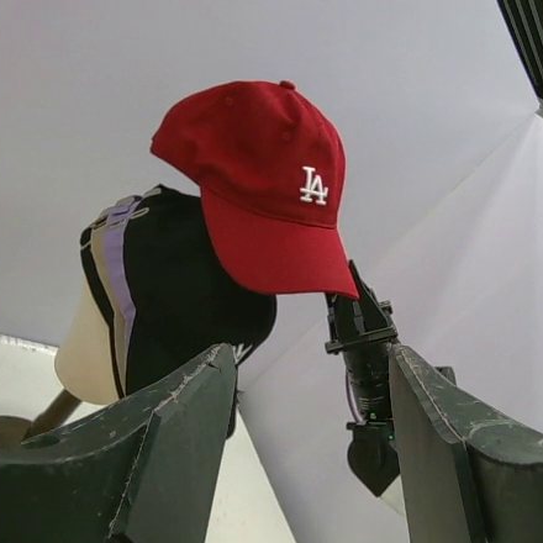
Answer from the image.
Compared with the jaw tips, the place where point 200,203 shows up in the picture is higher.
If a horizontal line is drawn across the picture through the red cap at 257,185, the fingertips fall below it.
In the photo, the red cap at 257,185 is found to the left of the gripper.
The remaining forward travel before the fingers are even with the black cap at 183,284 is 21.9 cm.
